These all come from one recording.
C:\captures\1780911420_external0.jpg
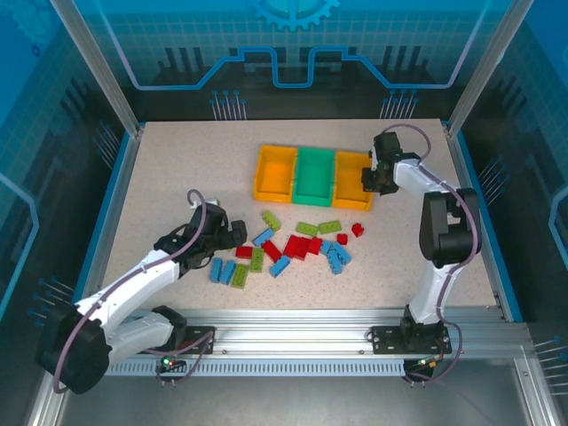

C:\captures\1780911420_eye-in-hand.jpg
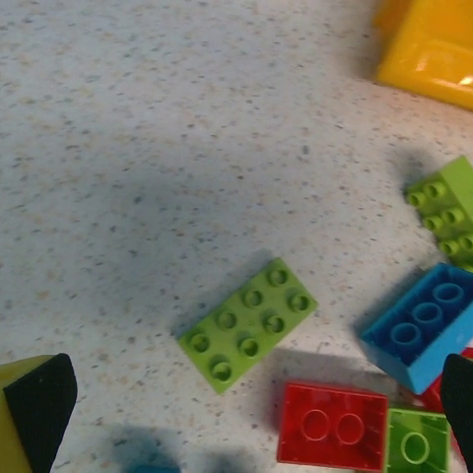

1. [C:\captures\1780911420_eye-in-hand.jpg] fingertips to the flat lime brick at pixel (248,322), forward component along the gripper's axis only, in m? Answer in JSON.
{"value_m": 0.074}
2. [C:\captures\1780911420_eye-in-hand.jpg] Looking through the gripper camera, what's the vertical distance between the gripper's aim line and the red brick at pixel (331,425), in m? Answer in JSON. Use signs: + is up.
{"up_m": -0.077}
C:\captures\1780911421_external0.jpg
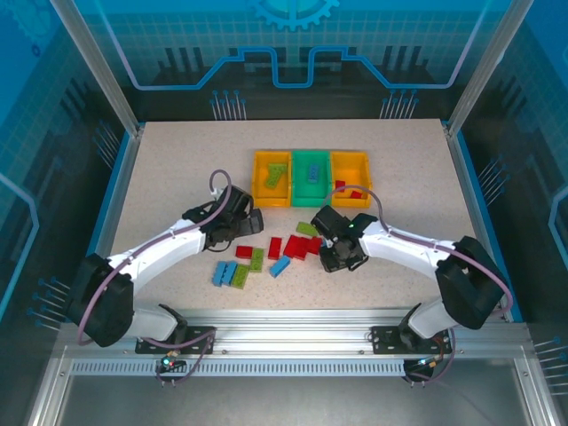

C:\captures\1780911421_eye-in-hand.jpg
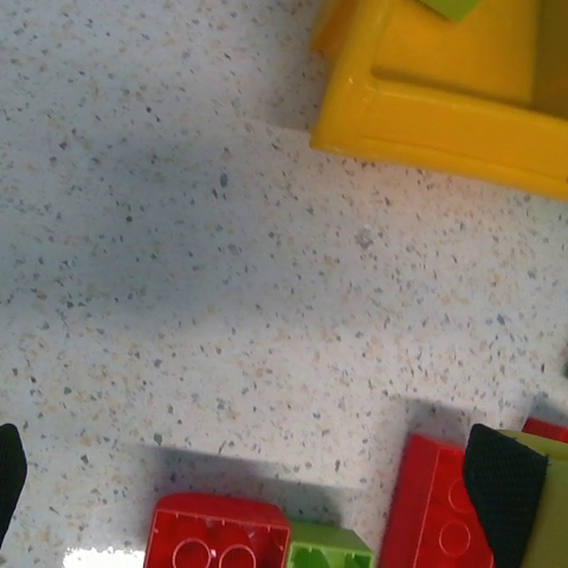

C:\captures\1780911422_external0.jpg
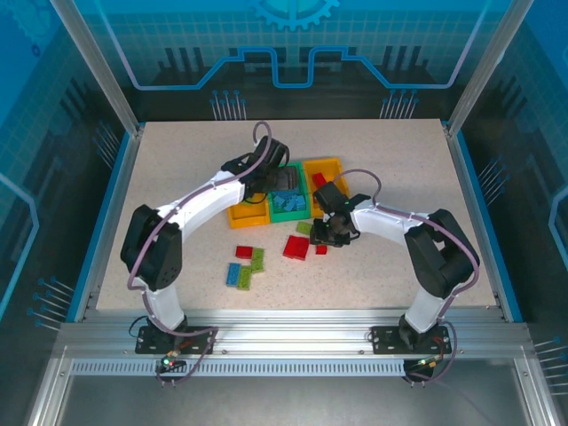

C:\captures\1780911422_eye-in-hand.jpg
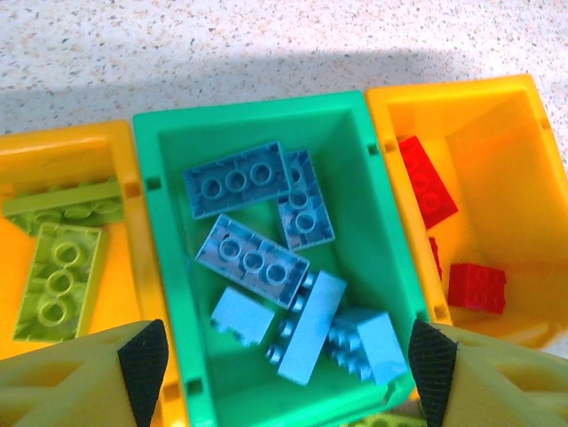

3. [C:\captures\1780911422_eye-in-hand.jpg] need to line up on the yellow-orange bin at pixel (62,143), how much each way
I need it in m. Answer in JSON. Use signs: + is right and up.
{"right_m": -0.101, "up_m": 0.031}
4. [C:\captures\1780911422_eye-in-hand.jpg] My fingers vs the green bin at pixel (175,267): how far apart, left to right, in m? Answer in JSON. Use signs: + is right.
{"right_m": -0.049}
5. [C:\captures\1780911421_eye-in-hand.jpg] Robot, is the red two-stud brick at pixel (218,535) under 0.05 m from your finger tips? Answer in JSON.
{"value": false}
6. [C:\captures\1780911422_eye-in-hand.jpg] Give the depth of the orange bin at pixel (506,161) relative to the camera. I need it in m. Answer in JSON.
{"value_m": 0.237}
